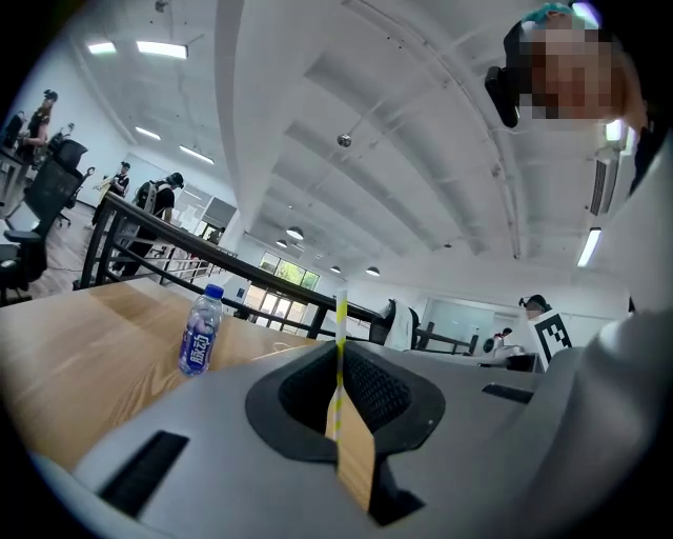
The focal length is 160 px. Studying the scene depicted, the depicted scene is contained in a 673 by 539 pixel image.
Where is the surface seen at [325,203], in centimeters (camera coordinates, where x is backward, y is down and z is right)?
(-524.2, -220.2, -40.5)

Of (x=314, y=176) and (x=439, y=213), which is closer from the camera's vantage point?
(x=439, y=213)

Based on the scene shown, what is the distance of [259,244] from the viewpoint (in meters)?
7.388

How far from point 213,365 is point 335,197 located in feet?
17.878

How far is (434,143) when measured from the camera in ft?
6.946

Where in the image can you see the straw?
(342, 315)

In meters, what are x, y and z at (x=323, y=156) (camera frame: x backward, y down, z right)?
(-3.401, -2.710, -0.337)

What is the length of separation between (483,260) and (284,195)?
7.583 m

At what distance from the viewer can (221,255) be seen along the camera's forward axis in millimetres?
807

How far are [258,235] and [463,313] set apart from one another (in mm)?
9801

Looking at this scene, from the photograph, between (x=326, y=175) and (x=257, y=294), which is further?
(x=257, y=294)

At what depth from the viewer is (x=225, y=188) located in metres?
4.491

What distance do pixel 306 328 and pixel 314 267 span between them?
7.130 metres

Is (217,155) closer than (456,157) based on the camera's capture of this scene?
No

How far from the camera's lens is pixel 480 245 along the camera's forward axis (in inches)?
158.63

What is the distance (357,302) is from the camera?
25.499ft

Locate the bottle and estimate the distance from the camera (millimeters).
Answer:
[200, 331], 260 millimeters

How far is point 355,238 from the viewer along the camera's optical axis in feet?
23.050

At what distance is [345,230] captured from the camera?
6644 millimetres
